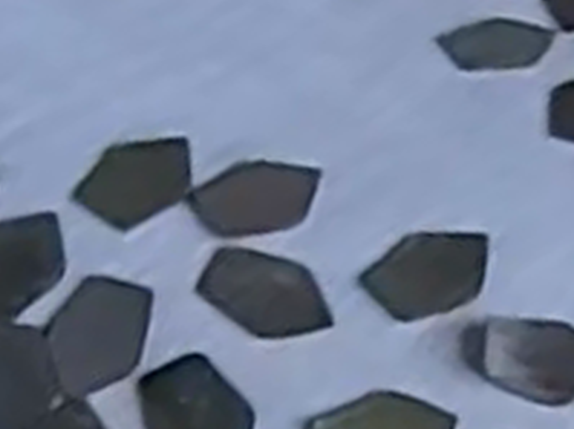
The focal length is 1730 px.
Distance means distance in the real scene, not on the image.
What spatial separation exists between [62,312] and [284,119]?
0.146m

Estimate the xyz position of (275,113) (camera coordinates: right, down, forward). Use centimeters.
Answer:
(-0.5, -4.6, 78.0)

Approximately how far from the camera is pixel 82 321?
69.4 centimetres

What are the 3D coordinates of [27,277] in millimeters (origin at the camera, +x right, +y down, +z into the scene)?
(-105, 26, 702)

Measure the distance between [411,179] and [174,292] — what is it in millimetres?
121

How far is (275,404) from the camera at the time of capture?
0.676 metres

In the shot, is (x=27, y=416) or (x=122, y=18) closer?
(x=27, y=416)

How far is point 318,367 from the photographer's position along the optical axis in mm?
685

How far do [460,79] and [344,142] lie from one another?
0.082m

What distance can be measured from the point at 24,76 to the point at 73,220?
0.303ft

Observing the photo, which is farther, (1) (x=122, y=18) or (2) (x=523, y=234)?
(1) (x=122, y=18)

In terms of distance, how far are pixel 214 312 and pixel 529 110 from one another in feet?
0.645

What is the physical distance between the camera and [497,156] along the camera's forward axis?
2.531 feet

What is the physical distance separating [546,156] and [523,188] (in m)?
0.030

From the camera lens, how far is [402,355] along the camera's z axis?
68.9cm

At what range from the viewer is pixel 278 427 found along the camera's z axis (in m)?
0.670

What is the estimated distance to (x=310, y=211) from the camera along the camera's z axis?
734 millimetres

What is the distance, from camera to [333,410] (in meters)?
0.674

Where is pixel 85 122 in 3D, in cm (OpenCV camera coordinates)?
(-8.8, -4.0, 75.5)

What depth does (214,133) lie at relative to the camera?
0.761m
